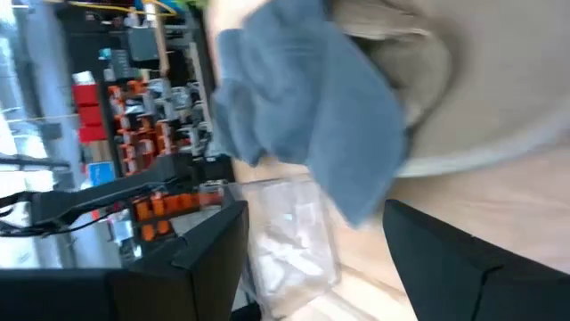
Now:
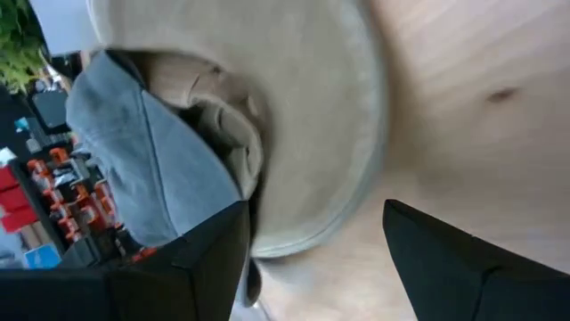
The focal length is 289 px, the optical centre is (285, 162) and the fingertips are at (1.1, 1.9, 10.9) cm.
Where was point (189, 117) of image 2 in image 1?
[365, 50]
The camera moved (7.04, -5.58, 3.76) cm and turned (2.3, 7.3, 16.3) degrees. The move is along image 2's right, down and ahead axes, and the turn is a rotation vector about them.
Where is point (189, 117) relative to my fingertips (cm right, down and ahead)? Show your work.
Match in image 1: (365, 50)
Lens distortion: small
Without the rotation = (365, 50) rotated by (-2.3, -7.3, -16.3) degrees = (295, 53)
Parallax in x = 295 - 189 = 106 px
Pixels from centre = 295 - 285 = 10 px
Depth = (focal length * move right - pixels from centre * move ahead) / parallax = (289 * 7.04 - 10 * 3.76) / 106 = (2034.56 - 37.6) / 106 = 1996.96 / 106 = 18.8 cm
Right of the camera = (x - centre x) * depth / focal length = (189 - 285) * 18.8 / 289 = -6.2 cm
Down from the camera = (y - centre y) * depth / focal length = (117 - 162) * 18.8 / 289 = -2.9 cm
From the fingertips = (right, down, depth) - fingertips = (-6.2, -2.9, 18.8) - (1.1, 1.9, 10.9) = (-7.3, -4.8, 7.9) cm
Would closing now pinch that exact spot? no
